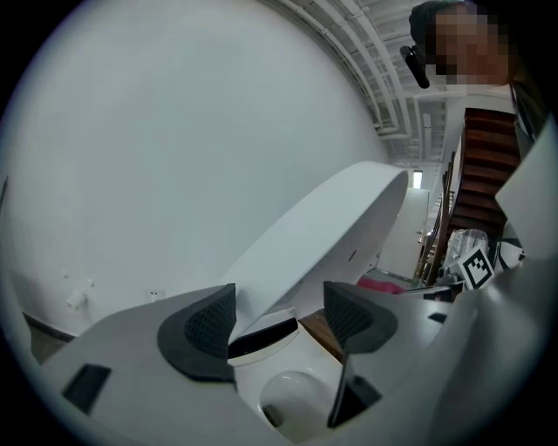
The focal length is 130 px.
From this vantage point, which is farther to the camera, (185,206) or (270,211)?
(270,211)

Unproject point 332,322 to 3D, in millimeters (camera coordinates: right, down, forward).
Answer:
(35, 66, 71)

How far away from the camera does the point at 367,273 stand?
6.496 ft

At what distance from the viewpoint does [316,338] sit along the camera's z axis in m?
0.77

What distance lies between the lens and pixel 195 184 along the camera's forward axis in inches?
16.04

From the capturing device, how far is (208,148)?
0.41 m

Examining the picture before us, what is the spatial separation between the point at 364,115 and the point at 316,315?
90.50 inches

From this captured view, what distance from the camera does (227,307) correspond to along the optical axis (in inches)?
2.72

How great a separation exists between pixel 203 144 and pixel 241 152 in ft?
0.48

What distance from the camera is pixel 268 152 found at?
1.807 ft

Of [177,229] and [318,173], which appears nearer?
[177,229]

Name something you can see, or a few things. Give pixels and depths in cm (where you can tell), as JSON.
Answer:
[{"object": "lid", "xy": [323, 227]}, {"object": "cloth", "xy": [380, 285], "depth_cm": 19.7}]

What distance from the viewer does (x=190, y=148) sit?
371mm

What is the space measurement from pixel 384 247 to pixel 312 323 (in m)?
2.56

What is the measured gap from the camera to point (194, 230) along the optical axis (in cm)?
42.9

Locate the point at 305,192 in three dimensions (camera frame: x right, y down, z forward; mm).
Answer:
(147, -171, 726)

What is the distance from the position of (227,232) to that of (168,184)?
278 millimetres

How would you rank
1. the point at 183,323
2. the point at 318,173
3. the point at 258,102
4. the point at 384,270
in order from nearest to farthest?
the point at 183,323 < the point at 258,102 < the point at 318,173 < the point at 384,270
